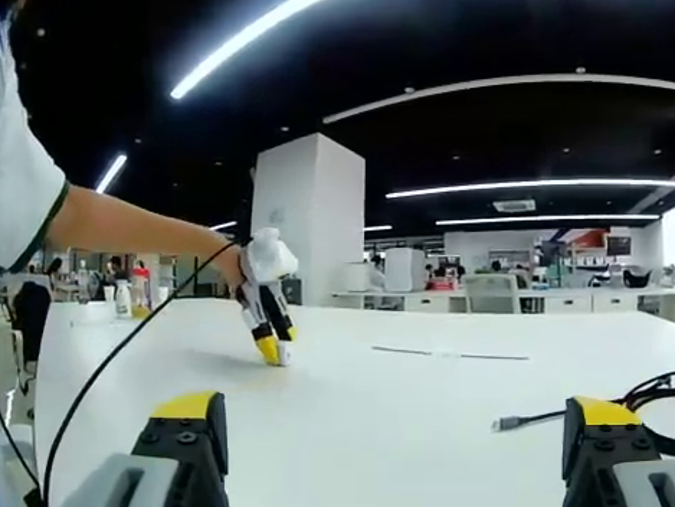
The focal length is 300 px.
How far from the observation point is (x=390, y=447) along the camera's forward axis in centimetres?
20.9

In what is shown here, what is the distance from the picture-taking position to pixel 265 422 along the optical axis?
25.9cm

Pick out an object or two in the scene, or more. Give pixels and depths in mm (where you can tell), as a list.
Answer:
- thin black cord (98, 372)
- table (392, 393): 332 mm

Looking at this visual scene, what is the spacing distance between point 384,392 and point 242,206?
426.0 cm

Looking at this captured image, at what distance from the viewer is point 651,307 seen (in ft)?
5.47

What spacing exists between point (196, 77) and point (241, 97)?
754 mm

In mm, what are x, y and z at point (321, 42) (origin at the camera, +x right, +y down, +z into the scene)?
(-223, -1783, 2137)

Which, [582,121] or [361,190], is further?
[361,190]

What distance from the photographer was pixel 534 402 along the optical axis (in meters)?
0.25

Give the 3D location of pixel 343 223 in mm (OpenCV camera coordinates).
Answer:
(69, -369, 3805)

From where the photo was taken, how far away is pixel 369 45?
84.54 inches

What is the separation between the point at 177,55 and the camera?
1997 millimetres

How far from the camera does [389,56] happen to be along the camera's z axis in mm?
2266

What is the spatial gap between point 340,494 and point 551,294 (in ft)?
7.99

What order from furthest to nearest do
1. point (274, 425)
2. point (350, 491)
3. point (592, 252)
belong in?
point (592, 252), point (274, 425), point (350, 491)

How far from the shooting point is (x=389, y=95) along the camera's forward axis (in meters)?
2.82

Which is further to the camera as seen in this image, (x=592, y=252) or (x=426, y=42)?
(x=592, y=252)

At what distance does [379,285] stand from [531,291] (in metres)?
1.50
